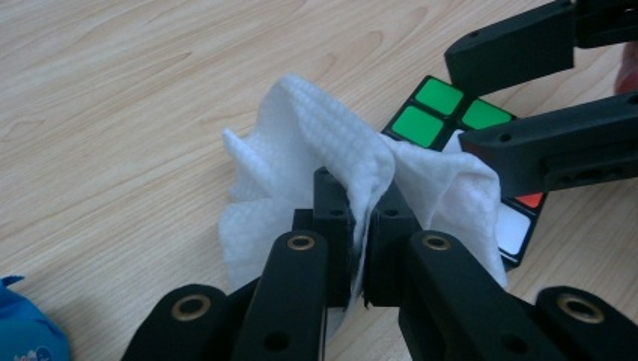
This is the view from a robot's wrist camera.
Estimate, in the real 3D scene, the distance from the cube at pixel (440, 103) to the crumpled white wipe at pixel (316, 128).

Approximately 2.1 inches

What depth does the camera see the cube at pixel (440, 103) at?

Approximately 4.8 inches

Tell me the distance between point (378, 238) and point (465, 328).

Approximately 1.1 inches

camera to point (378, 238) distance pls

Approximately 2.9 inches

